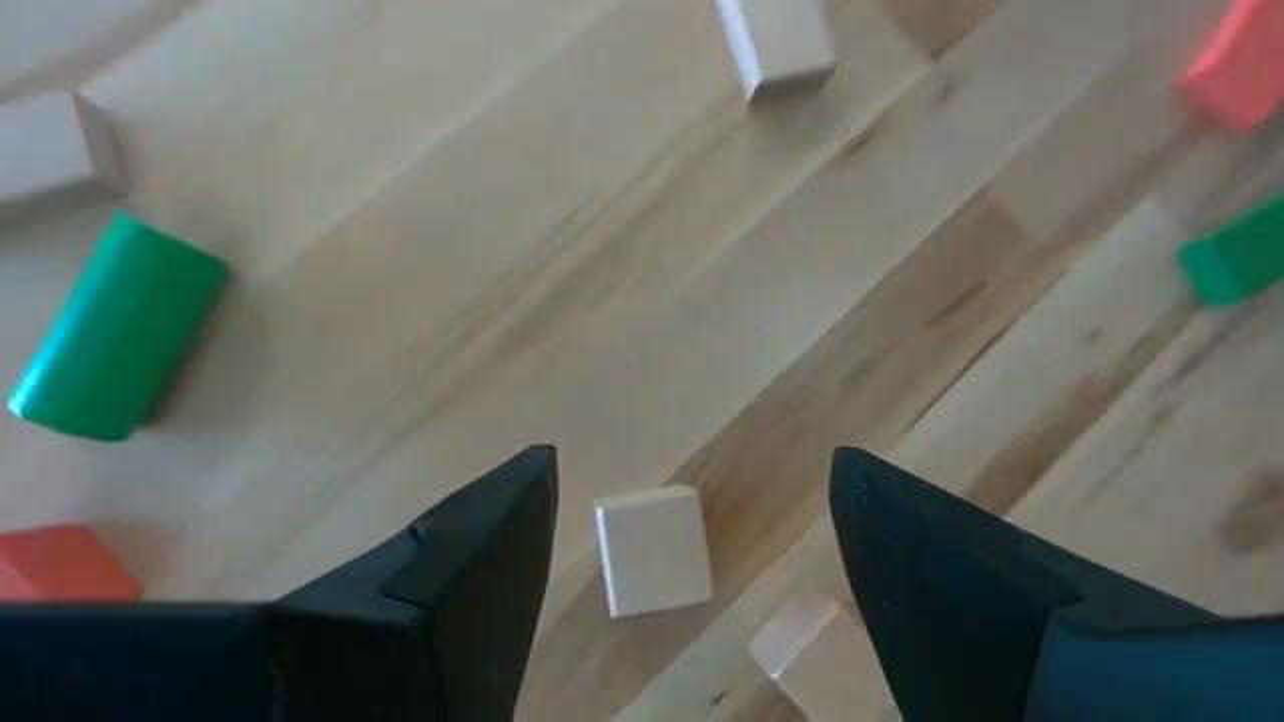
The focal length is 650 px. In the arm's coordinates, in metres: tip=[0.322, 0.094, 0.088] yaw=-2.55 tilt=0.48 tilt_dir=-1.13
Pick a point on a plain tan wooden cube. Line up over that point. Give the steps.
Plain tan wooden cube: at (653, 544)
Spot straight below the gripper: (653, 464)
Gap right in the picture ≈ -0.001 m
Gap up in the picture ≈ -0.025 m
Picture right, in the arm's axes = (cos(yaw), sin(yaw)) = (cos(-2.55), sin(-2.55)) = (-0.830, -0.558)
Picture up, in the arm's axes = (-sin(yaw), cos(yaw)) = (0.558, -0.830)
Move = gap right · picture right + gap up · picture up = -0.001 · (-0.830, -0.558) + (-0.025) · (0.558, -0.830) = (-0.013, 0.021) m
Target = tip + move = (0.322, 0.094) + (-0.013, 0.021) = (0.309, 0.115) m
Length of the move = √((-0.013)² + 0.021²) = 0.025 m
Lined up to begin with (within 0.02 m)? 0.025 ≥ 0.02, so no
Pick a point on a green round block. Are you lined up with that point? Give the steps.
Green round block: at (91, 388)
Spot straight below the gripper: (653, 464)
Gap right in the picture ≈ -0.159 m
Gap up in the picture ≈ 0.023 m
Picture right, in the arm's axes = (cos(yaw), sin(yaw)) = (cos(-2.55), sin(-2.55)) = (-0.830, -0.558)
Picture up, in the arm's axes = (-sin(yaw), cos(yaw)) = (0.558, -0.830)
Move = gap right · picture right + gap up · picture up = -0.159 · (-0.830, -0.558) + 0.023 · (0.558, -0.830) = (0.145, 0.070) m
Target = tip + move = (0.322, 0.094) + (0.145, 0.070) = (0.467, 0.164) m
Length of the move = √(0.145² + 0.070²) = 0.161 m
Lined up (within 0.02 m)? 0.161 ≥ 0.02, so no
